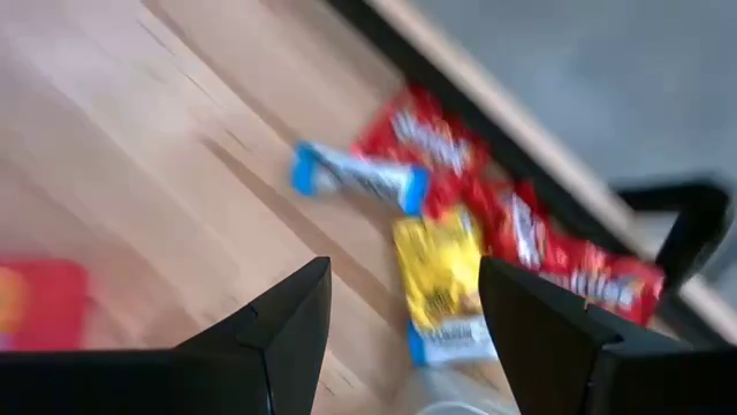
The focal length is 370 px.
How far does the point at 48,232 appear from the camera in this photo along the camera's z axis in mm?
271

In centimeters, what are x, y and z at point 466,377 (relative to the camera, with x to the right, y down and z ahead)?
(6.5, 12.2, 26.5)

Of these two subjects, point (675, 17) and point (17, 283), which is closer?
point (17, 283)

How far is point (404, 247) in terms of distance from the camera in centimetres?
26.5

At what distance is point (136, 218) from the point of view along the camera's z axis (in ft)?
0.89

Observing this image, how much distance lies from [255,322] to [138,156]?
0.871ft

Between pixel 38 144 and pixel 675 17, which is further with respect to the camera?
pixel 675 17

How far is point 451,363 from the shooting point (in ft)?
0.86

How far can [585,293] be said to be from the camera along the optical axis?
0.831 ft

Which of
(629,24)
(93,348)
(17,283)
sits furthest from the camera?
(629,24)

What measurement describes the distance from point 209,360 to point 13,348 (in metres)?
0.25

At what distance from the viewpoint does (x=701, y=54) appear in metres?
1.06

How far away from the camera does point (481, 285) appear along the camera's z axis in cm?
10.4

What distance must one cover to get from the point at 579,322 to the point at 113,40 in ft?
1.14

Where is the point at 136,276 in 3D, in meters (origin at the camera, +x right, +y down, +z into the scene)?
(-0.175, 0.050, 0.271)

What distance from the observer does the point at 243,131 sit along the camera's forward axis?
27.7cm

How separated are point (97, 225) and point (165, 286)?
0.07 metres
